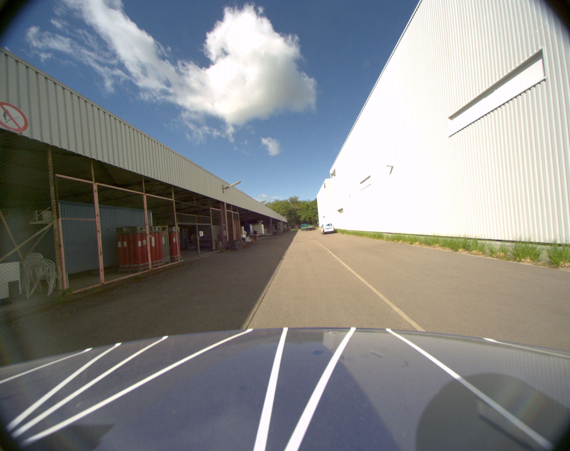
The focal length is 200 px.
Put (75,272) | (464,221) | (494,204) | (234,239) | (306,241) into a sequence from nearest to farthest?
(75,272), (494,204), (464,221), (234,239), (306,241)

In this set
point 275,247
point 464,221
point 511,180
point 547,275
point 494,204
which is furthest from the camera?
point 275,247

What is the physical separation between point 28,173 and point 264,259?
1187cm

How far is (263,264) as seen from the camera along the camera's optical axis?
935cm

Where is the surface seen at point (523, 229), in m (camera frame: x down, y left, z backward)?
(0.05, -8.91, -7.51)

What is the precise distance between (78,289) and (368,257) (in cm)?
1107

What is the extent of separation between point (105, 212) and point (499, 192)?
1649cm

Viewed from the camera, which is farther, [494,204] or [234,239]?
[234,239]

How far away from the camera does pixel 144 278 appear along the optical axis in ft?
24.6

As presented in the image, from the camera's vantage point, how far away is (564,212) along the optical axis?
6.33m

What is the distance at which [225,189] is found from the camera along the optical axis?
1601cm

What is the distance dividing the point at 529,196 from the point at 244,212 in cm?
3753

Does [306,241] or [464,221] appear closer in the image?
[464,221]

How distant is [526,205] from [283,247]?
1290 cm

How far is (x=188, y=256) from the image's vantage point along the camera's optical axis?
44.5 feet

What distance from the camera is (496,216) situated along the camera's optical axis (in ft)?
28.0

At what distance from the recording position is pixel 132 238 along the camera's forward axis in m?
7.88

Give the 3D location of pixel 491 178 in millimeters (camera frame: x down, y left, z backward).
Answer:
(-2097, -8830, -8609)

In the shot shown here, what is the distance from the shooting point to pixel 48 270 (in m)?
5.36

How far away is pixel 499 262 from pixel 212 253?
14.0m

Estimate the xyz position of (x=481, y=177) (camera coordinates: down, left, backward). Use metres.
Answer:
(-2.28, -8.85, -9.09)

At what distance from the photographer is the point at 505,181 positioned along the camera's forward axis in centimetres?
803

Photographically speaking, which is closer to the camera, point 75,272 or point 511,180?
point 75,272
